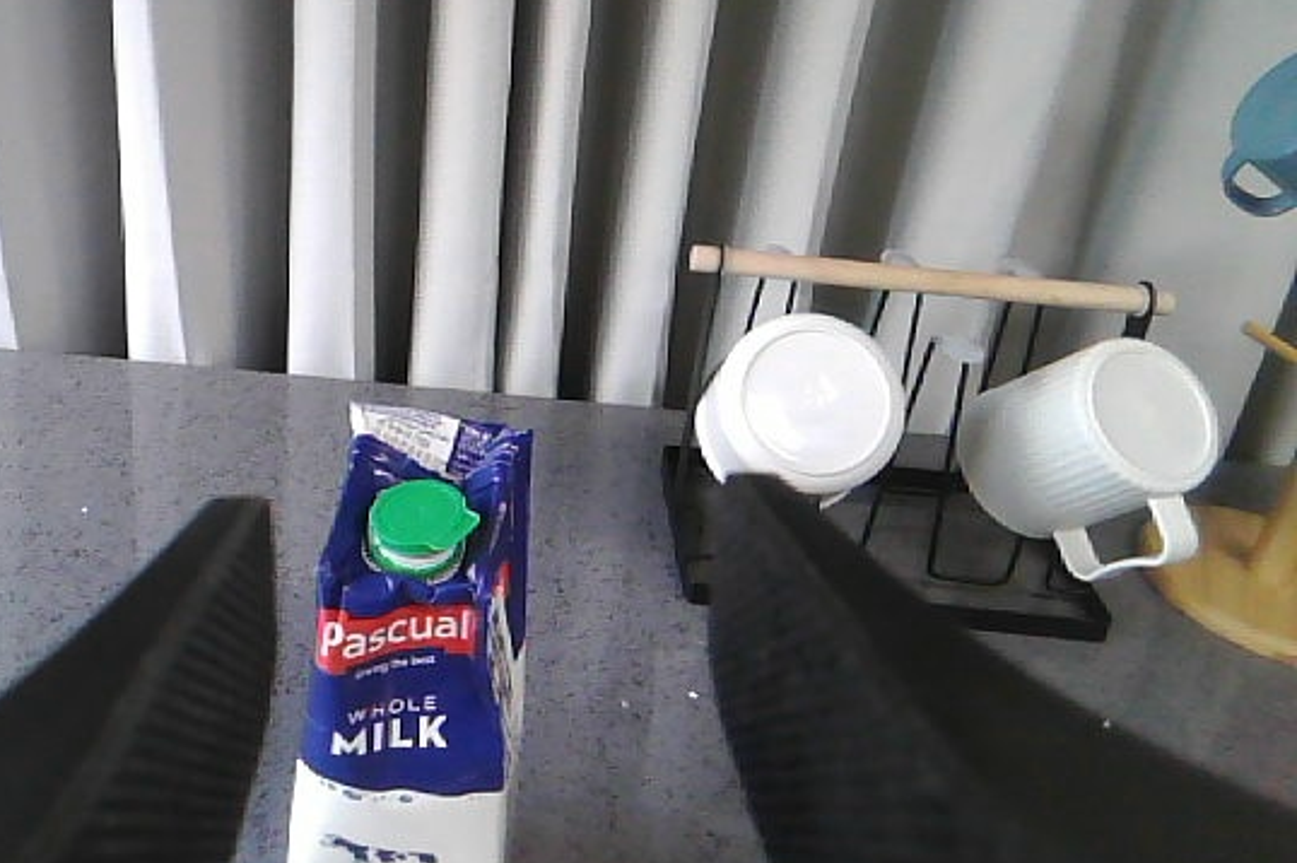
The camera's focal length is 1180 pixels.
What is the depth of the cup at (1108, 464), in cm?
55.3
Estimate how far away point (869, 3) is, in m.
0.676
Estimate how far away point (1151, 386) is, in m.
0.561
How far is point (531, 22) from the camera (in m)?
0.706
